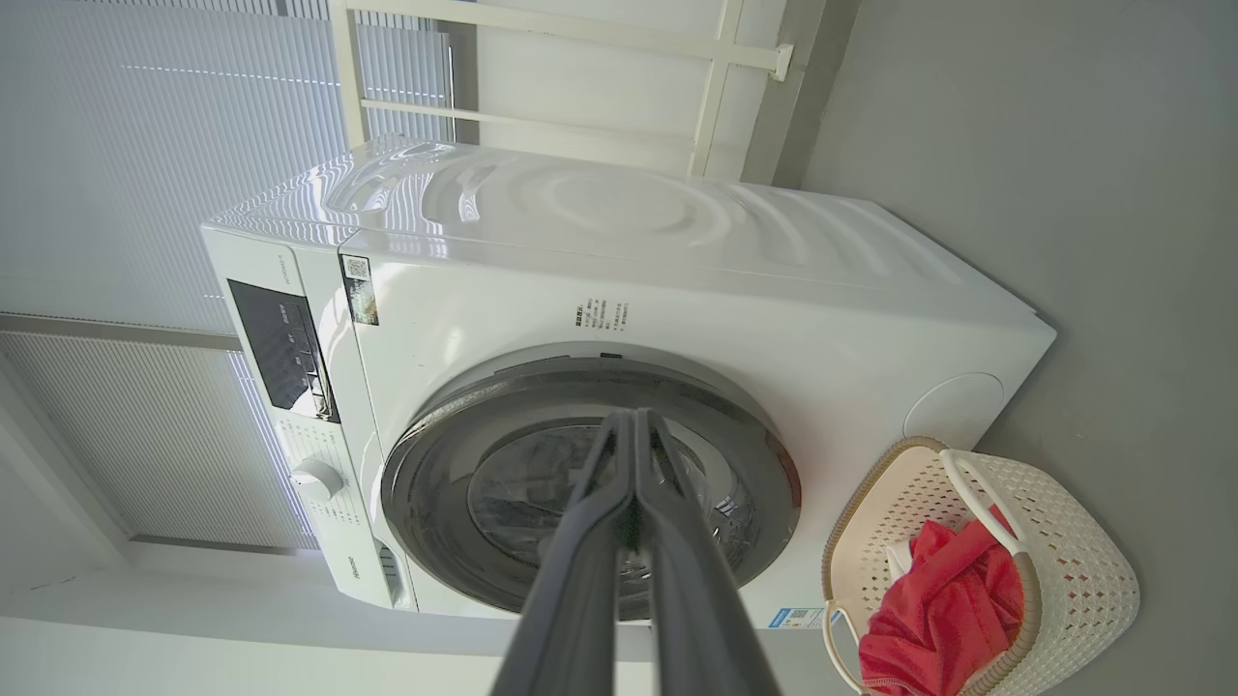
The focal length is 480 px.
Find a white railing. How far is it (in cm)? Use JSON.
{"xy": [728, 54], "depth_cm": 97.1}
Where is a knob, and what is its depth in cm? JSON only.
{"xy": [315, 479], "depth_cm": 52.2}
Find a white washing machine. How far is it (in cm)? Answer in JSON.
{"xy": [484, 293], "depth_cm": 41.4}
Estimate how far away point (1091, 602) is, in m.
0.31
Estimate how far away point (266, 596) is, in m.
1.78
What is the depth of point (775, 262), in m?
0.46
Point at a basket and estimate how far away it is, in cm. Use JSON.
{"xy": [1094, 593], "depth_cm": 31.6}
